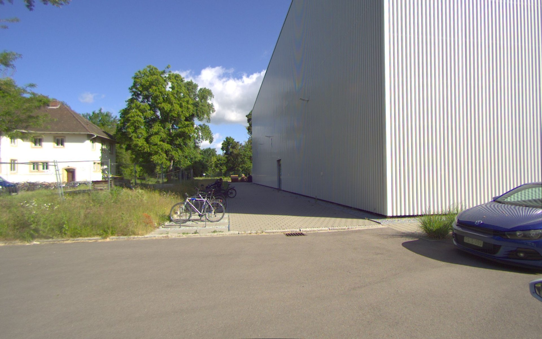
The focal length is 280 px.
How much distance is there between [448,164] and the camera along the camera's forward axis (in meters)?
9.40

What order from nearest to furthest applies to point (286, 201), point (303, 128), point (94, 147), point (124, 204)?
point (124, 204)
point (286, 201)
point (303, 128)
point (94, 147)

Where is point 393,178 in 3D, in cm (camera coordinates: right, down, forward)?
(393, 23, 905)

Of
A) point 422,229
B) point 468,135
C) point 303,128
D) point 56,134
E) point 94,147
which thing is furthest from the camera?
point 94,147

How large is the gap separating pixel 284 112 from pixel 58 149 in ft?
112

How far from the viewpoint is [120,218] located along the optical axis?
7.49 meters

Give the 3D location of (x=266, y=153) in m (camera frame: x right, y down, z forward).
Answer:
(-0.91, -2.21, 36.00)

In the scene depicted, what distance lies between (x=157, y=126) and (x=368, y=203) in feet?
125

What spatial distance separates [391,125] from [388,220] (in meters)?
2.94

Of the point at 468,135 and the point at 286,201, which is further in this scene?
the point at 286,201

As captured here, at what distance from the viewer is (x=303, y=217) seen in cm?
949

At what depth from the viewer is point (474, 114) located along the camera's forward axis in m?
9.57

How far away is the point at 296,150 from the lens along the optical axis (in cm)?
2012

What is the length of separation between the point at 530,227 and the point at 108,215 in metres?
8.89

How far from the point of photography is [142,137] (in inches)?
1620

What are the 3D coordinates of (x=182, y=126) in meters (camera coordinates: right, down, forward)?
(-13.97, -6.59, 42.86)

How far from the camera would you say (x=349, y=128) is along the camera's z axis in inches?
454

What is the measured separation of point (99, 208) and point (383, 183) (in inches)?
340

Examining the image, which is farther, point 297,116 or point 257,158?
point 257,158

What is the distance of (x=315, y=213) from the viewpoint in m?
10.3

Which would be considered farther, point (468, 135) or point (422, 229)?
point (468, 135)

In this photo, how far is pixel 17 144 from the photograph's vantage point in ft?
121

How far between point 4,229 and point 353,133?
36.2ft
